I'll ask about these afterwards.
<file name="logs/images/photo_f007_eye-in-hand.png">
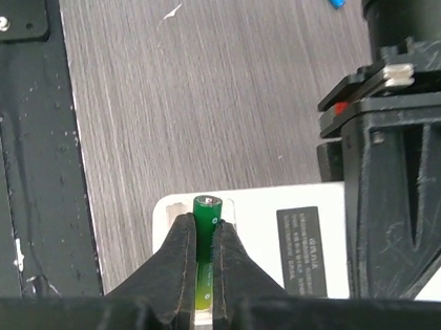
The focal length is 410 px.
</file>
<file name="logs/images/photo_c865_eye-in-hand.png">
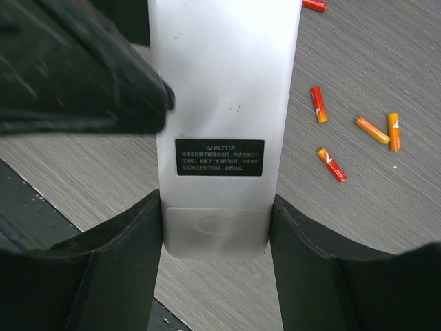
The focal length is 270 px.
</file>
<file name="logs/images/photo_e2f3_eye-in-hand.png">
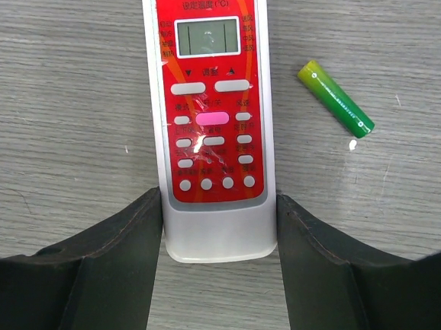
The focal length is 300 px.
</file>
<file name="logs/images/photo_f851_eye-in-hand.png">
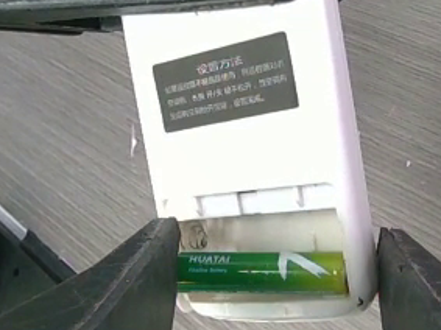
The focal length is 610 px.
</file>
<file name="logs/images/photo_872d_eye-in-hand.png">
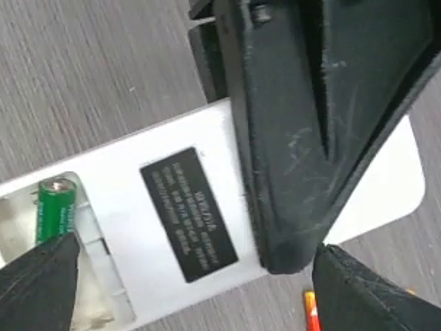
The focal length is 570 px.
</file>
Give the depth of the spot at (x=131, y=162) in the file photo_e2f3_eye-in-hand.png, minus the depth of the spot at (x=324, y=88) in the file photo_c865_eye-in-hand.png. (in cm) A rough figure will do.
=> -16
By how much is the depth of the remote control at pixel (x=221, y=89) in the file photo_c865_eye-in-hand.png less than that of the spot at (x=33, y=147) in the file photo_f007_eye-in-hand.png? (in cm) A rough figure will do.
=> 24
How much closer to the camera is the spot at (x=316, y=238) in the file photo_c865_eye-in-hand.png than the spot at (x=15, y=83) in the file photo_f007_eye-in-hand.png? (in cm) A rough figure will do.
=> 26
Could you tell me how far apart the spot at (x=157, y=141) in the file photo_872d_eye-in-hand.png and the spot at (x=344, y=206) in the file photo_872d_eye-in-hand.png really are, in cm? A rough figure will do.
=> 6
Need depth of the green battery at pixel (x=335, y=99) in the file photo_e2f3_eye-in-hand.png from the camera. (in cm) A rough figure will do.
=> 13
